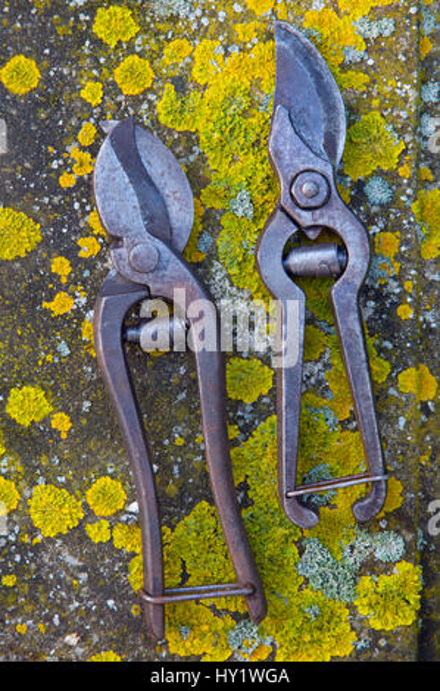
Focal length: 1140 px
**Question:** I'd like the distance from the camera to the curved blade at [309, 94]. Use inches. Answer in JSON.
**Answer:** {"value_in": 18.3}

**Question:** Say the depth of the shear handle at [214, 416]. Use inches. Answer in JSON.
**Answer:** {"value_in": 18.0}

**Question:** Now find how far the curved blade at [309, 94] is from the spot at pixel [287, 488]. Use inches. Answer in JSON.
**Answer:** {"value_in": 6.4}

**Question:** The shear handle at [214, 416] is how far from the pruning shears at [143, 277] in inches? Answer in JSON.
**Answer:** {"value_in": 2.5}

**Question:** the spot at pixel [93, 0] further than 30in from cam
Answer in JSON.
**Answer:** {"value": false}

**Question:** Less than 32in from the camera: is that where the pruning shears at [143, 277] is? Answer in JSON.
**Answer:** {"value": true}

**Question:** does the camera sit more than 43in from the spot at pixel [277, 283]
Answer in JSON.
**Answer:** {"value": false}

